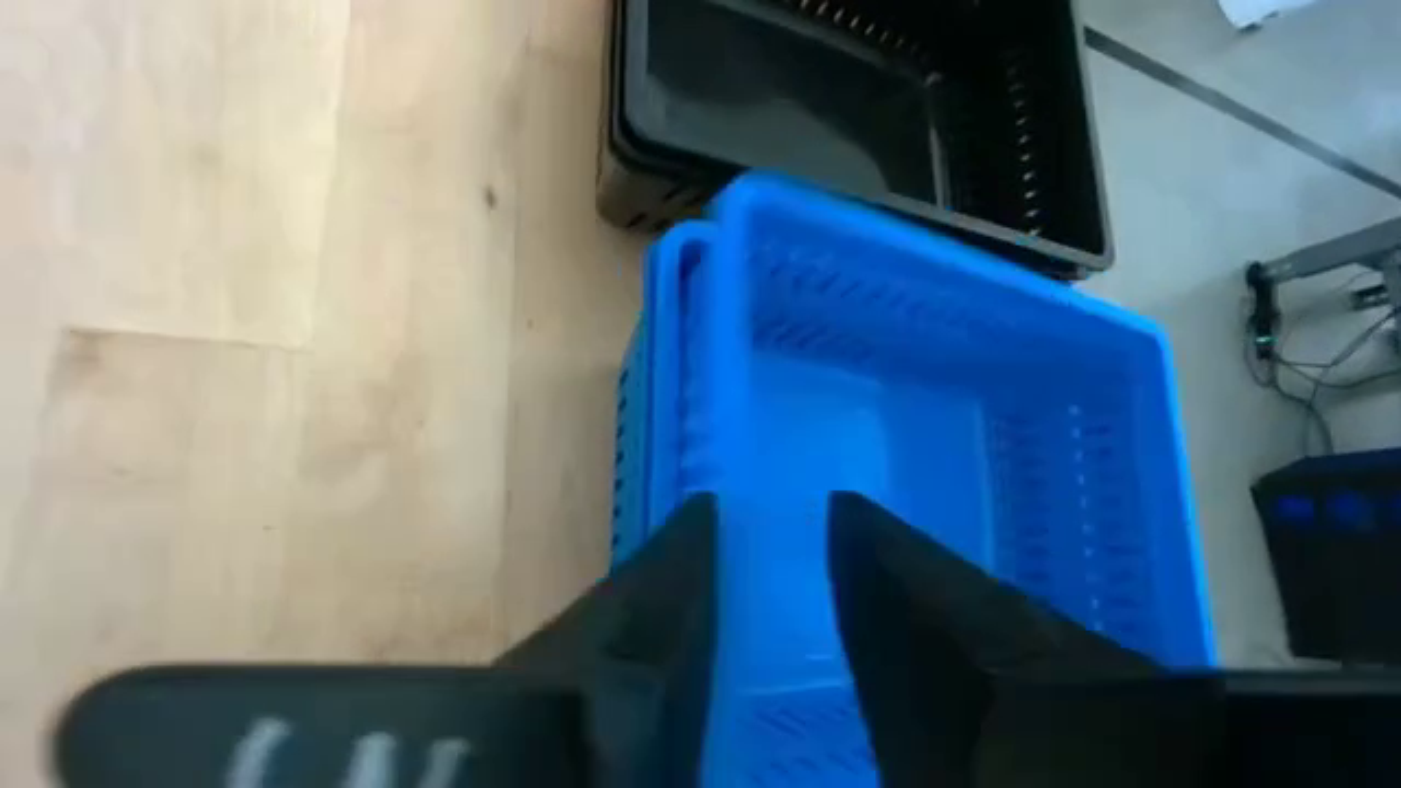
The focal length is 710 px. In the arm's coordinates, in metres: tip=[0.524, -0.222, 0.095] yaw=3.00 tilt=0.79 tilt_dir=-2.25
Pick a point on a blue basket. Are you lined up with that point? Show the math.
Blue basket: pixel (859, 360)
Going straight down, the gripper lands at: (590, 557)
Error right in the image ~ 0.067 m
Error up in the image ~ 0.056 m
Image right, in the arm's axes = (cos(yaw), sin(yaw)) = (cos(3.00), sin(3.00)) = (-0.990, 0.141)
Image up, in the arm's axes = (-sin(yaw), cos(yaw)) = (-0.141, -0.990)
Move = error right * image right + error up * image up = 0.067 * (-0.990, 0.141) + 0.056 * (-0.141, -0.990) = (-0.074, -0.046) m
New position = tip + move = (0.524, -0.222) + (-0.074, -0.046) = (0.450, -0.268) m
Length of the move = sqrt((-0.074)**2 + (-0.046)**2) = 0.087 m
Lined up (within 0.02 m)? 0.087 >= 0.02, so no
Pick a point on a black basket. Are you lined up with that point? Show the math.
Black basket: pixel (911, 101)
Going straight down, the gripper lands at: (590, 557)
Error right in the image ~ 0.113 m
Error up in the image ~ 0.173 m
Image right, in the arm's axes = (cos(yaw), sin(yaw)) = (cos(3.00), sin(3.00)) = (-0.990, 0.141)
Image up, in the arm's axes = (-sin(yaw), cos(yaw)) = (-0.141, -0.990)
Move = error right * image right + error up * image up = 0.113 * (-0.990, 0.141) + 0.173 * (-0.141, -0.990) = (-0.136, -0.155) m
New position = tip + move = (0.524, -0.222) + (-0.136, -0.155) = (0.388, -0.377) m
Length of the move = sqrt((-0.136)**2 + (-0.155)**2) = 0.206 m
Lined up (within 0.02 m)? 0.206 >= 0.02, so no
